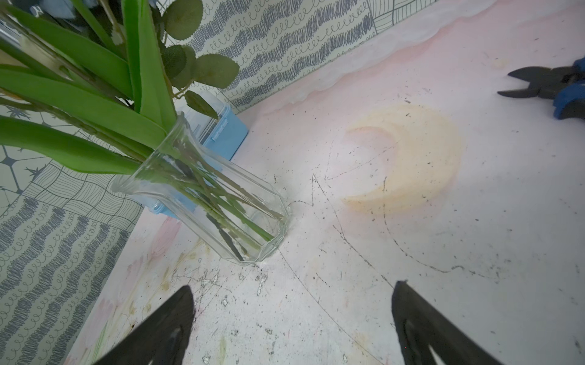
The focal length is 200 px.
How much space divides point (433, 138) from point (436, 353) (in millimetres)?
218

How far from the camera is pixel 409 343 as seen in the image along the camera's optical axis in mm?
83

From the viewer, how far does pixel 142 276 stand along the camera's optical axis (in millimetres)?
474

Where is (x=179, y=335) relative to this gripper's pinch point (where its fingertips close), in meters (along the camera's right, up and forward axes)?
(-0.046, -0.009, -0.012)

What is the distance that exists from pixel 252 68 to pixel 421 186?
0.465m

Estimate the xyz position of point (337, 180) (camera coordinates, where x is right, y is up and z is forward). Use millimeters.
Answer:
(65, -3, 278)

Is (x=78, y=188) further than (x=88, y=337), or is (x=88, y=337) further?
(x=78, y=188)

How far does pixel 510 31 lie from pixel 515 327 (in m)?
0.288

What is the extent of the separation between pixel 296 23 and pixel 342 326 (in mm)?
486

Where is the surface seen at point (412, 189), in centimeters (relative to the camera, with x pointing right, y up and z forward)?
(12.9, -1.1, 21.5)

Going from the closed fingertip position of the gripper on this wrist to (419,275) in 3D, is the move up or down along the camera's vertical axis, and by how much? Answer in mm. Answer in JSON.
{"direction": "down", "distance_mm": 28}

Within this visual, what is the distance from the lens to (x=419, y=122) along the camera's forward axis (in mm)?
248

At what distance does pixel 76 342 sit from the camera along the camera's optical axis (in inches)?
20.08

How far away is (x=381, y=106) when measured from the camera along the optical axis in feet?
0.969

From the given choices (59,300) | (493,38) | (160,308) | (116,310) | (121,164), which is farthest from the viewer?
(59,300)

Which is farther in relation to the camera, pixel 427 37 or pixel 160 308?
pixel 427 37

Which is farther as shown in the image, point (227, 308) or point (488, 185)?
point (227, 308)

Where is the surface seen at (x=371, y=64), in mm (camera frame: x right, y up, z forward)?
(142, 182, 352)

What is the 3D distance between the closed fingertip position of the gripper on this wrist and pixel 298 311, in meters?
0.155

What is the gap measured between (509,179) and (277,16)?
0.446 meters

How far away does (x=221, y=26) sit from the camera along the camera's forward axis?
45.0cm

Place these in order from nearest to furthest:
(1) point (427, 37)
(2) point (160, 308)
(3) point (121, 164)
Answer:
(2) point (160, 308) < (3) point (121, 164) < (1) point (427, 37)

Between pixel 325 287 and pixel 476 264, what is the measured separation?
0.132 metres

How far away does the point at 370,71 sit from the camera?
0.347m

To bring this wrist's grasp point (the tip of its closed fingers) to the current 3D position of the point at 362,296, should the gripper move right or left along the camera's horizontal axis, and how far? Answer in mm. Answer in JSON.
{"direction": "right", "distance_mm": 69}

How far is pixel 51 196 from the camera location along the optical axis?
56.5 centimetres

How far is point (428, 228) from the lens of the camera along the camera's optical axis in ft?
0.624
